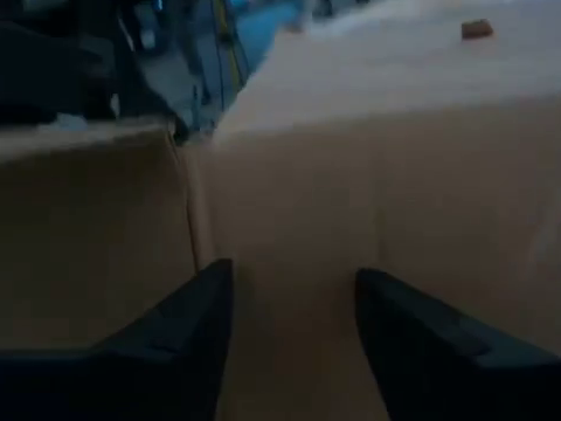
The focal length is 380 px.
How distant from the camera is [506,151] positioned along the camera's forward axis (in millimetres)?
107

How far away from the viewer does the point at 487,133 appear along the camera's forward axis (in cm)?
10.7

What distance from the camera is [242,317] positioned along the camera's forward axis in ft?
0.37

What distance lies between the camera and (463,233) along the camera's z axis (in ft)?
0.36

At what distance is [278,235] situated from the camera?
0.366ft

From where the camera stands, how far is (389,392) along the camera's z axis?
85 millimetres

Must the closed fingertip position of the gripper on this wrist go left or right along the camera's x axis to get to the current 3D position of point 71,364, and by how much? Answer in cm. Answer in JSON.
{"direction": "left", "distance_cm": 2.3}

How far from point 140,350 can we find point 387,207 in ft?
0.25

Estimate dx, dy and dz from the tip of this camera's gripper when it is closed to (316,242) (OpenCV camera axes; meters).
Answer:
(0.006, -0.009, 0.002)

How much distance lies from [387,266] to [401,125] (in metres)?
0.04

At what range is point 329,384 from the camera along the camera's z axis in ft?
0.37

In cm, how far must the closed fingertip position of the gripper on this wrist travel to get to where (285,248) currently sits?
0.8

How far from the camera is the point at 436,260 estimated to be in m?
0.11

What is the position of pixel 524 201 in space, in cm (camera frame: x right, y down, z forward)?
(6.9, -0.2, 11.0)

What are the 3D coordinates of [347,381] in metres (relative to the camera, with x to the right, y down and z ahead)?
(0.020, 0.051, 0.112)

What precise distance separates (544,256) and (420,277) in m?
0.04

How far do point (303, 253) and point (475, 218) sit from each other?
50mm

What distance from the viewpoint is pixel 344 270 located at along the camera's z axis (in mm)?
112

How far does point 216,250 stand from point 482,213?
0.254ft

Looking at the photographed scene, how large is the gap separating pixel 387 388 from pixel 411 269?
1.47 inches

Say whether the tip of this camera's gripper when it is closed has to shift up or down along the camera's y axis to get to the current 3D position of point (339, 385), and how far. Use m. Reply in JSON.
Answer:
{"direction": "down", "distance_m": 0.033}

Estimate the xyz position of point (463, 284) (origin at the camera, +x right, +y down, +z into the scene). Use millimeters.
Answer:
(52, 21, 111)
